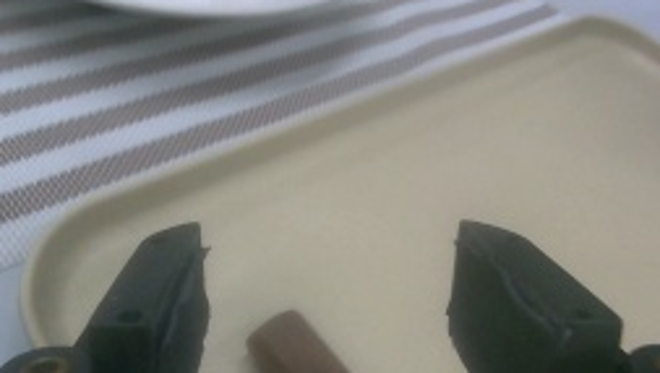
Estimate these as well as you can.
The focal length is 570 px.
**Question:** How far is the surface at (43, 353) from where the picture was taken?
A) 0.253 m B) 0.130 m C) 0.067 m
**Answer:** C)

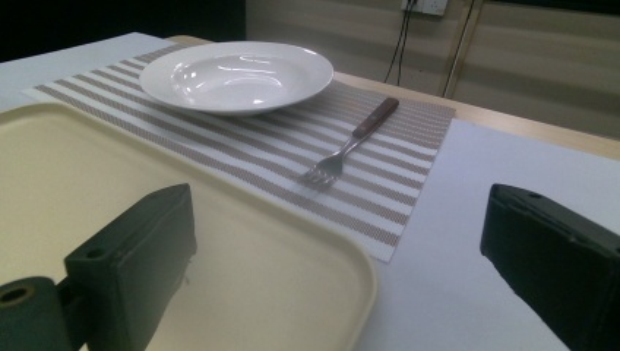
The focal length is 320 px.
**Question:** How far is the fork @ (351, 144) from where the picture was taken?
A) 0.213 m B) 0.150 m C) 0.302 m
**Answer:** C)

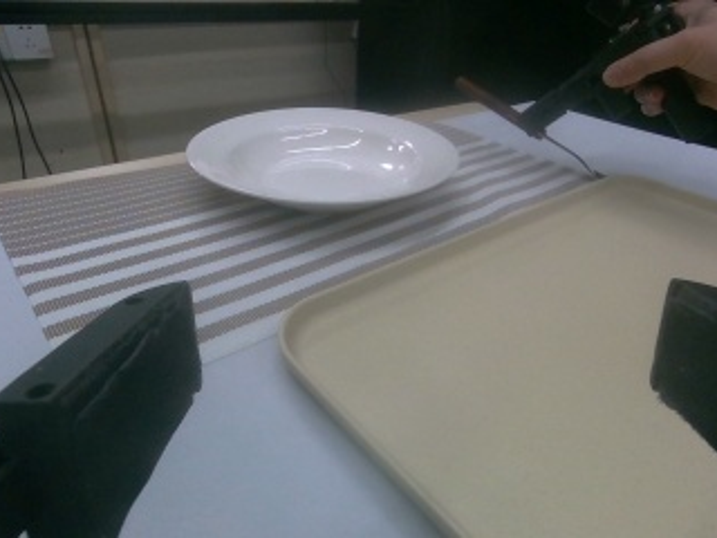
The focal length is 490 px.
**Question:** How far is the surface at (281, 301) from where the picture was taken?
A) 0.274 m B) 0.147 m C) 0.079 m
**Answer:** A)

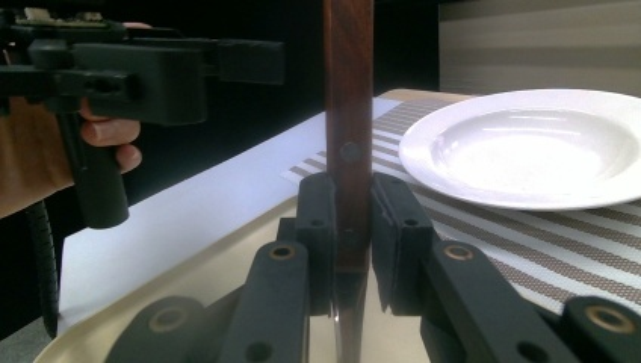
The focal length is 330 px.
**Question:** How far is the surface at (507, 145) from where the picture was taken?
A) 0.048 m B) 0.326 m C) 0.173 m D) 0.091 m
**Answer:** B)

